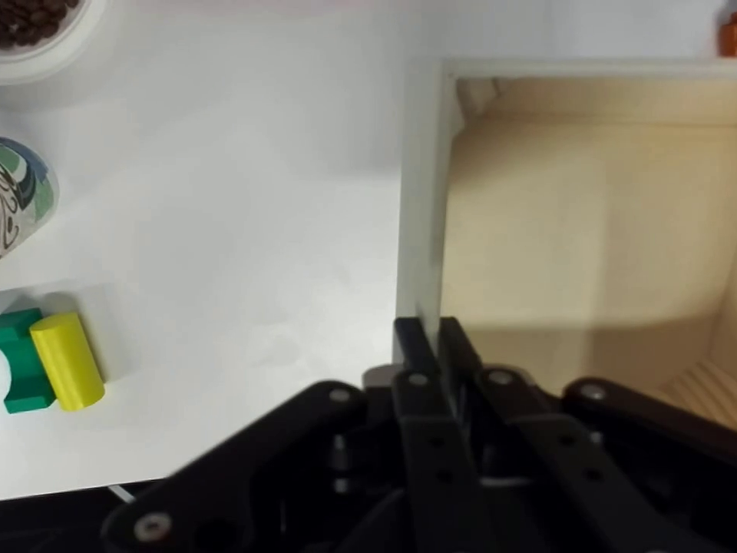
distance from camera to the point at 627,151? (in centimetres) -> 21.6 centimetres
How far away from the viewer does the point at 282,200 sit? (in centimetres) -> 34.3 centimetres
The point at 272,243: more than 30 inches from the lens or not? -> no
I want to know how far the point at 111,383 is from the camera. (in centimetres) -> 38.5 centimetres
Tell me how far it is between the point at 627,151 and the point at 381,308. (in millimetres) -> 189 millimetres
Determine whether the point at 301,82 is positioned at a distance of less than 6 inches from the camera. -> no
